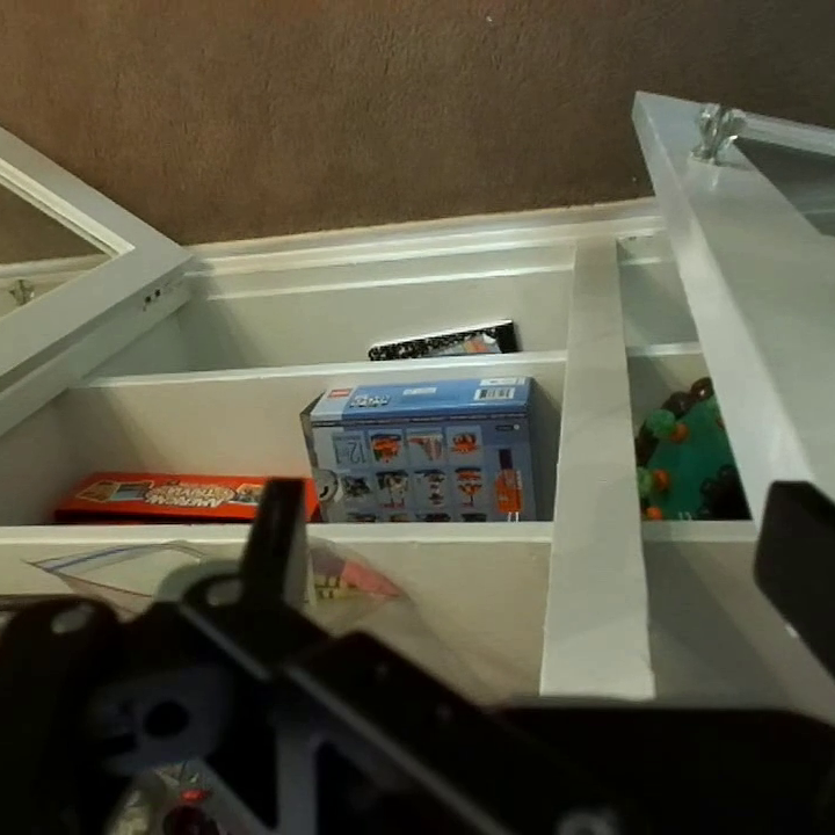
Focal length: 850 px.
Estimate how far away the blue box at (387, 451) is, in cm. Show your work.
Physical size ≈ 19.5 cm
Opposite edges: (309, 454), (530, 448)
Size in pixels = √((530 − 309)² + (454 − 448)²) = 221 px
Depth = focal length × physical size ÷ size in pixels = 850 × 19.5 ÷ 221 = 75.0 cm
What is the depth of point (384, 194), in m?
1.122
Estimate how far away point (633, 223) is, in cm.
101.2
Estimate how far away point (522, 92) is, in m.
1.034
